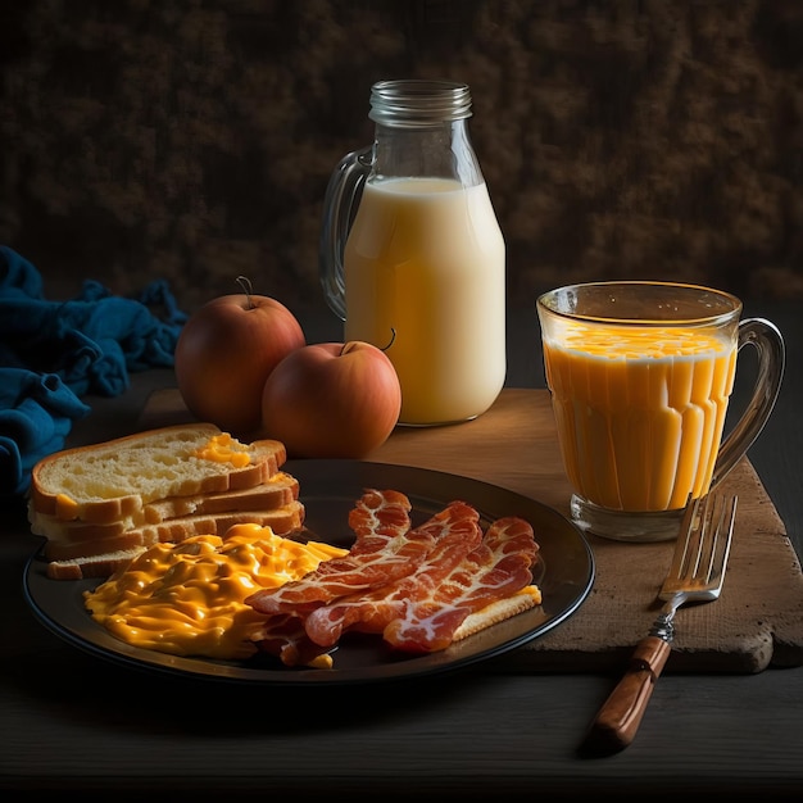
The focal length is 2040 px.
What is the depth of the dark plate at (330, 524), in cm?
86.7
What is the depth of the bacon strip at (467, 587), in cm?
85.7
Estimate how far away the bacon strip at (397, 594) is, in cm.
84.7
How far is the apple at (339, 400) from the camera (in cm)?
105.8
